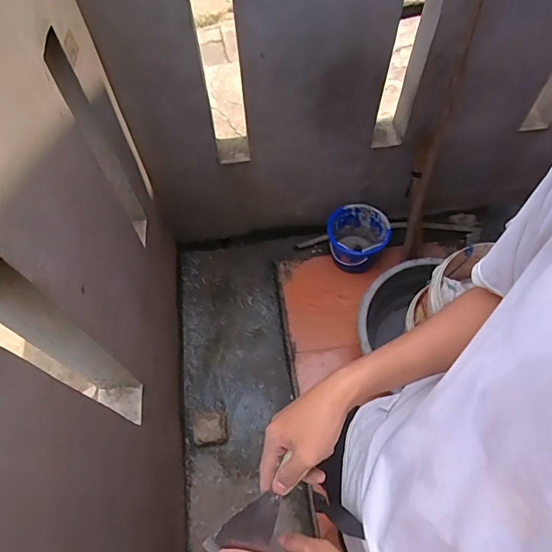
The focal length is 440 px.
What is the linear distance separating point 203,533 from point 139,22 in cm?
147.5

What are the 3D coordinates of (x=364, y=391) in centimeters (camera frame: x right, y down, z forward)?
(8.8, 11.5, 43.6)

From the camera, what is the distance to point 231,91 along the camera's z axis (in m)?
2.655

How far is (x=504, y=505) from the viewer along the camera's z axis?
288 millimetres

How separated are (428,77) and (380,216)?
546 mm

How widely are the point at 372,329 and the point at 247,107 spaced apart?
0.919 metres

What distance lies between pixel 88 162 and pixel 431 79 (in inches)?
40.17

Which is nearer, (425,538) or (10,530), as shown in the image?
(425,538)

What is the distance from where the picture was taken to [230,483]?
1.472 m

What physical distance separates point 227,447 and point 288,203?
0.960 metres

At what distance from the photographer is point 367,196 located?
5.796ft

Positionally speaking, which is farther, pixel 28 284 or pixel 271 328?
pixel 271 328

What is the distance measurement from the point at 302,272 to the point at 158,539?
1079 mm

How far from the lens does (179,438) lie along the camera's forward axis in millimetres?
1520

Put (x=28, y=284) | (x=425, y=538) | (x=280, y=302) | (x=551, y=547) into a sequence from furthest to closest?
1. (x=280, y=302)
2. (x=28, y=284)
3. (x=425, y=538)
4. (x=551, y=547)

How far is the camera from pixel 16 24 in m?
0.703

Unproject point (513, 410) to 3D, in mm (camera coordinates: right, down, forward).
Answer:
(149, 84, 274)

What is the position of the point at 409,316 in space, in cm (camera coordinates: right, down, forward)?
(41.7, 12.6, 136.1)

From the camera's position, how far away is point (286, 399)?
160.3 centimetres

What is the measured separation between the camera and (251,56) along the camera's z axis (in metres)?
1.191

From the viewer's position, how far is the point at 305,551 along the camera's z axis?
0.505m

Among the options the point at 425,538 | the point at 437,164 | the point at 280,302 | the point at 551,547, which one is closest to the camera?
the point at 551,547

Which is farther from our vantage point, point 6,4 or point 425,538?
point 6,4
